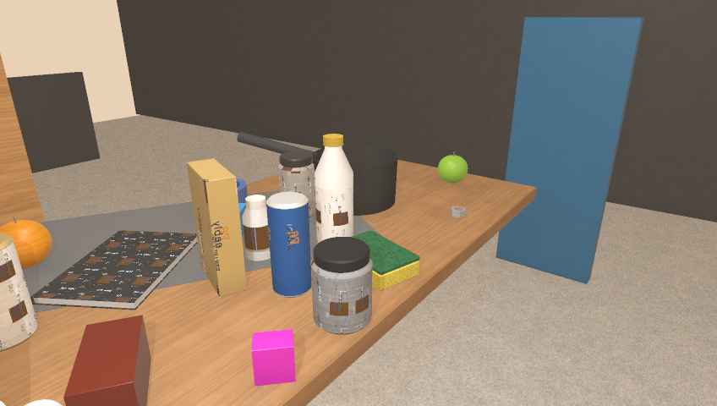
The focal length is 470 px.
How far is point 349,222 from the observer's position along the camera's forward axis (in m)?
0.73

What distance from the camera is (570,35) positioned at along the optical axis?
1704 mm

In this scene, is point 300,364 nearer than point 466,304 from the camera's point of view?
Yes

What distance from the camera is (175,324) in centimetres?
57.4

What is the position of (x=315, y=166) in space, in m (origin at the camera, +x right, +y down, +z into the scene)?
(-0.081, -0.070, 0.895)

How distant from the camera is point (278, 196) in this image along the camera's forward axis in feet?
1.98

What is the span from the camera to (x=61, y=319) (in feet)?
1.91

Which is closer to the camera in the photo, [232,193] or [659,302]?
[232,193]

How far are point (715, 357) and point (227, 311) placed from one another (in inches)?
64.94

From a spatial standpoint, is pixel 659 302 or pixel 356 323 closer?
pixel 356 323

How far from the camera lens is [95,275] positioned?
0.66 meters

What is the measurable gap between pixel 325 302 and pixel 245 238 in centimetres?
23.1

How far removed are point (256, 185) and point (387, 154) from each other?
0.30m

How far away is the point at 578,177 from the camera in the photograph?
1.83 metres

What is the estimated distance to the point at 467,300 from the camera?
1825 millimetres

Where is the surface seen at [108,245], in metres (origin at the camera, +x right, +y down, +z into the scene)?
(-0.394, 0.067, 0.744)

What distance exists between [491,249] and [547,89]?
78.5 cm

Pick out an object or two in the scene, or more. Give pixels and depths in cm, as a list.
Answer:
- bottle [256,228]: 70.3 cm
- block [111,365]: 42.3 cm
- jar [298,176]: 83.2 cm
